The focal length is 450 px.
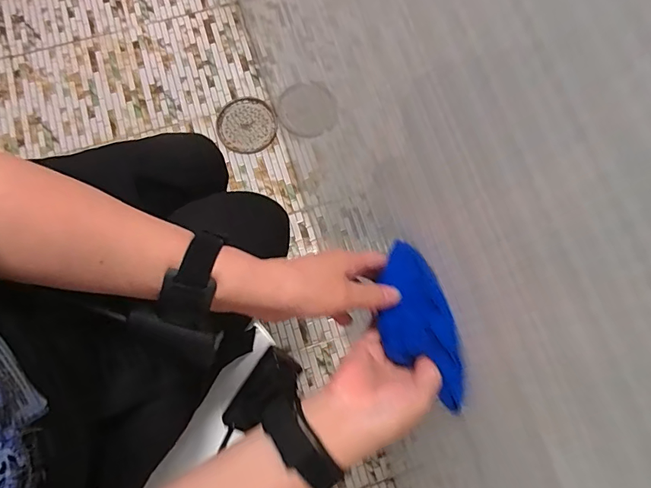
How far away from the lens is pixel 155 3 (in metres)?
1.231

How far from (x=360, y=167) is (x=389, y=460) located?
2.120 feet

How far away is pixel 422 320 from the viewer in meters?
0.377

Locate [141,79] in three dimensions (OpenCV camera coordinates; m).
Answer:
(-0.474, -0.424, 1.157)

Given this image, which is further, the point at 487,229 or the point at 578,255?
the point at 487,229

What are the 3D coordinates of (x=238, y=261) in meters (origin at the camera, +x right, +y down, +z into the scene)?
(-0.063, 0.012, 0.327)

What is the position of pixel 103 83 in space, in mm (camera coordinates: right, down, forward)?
(-571, -410, 1149)

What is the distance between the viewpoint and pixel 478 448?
88.7 centimetres

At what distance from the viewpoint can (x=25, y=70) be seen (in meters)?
1.162

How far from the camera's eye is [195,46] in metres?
1.189

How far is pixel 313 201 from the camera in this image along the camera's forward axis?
1.088 m

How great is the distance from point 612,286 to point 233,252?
232mm

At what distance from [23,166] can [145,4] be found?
113.8 centimetres

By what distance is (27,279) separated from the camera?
1.011 ft

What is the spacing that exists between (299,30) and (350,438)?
1132 mm

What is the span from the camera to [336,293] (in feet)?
1.081

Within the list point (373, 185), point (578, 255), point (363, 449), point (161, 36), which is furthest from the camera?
point (161, 36)

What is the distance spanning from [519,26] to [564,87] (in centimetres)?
4.3

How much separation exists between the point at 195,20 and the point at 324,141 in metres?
0.502

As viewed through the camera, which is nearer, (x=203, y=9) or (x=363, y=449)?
(x=363, y=449)

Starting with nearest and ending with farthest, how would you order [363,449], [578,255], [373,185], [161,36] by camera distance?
[578,255] < [363,449] < [373,185] < [161,36]

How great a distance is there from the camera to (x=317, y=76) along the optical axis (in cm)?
116.9

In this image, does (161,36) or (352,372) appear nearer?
(352,372)
